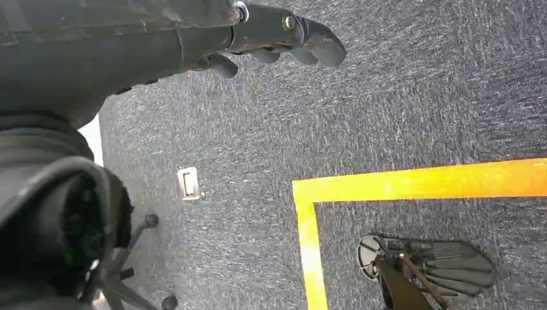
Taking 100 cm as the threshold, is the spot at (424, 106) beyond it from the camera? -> No.
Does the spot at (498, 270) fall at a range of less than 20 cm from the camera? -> No.
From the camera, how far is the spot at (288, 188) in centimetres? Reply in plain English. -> About 76.4 cm.
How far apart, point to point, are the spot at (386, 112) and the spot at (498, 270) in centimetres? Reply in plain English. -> It's about 35.2 cm.
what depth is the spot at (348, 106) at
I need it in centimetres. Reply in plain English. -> Its depth is about 64.7 cm.
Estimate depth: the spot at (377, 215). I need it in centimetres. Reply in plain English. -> Around 61.2 cm.
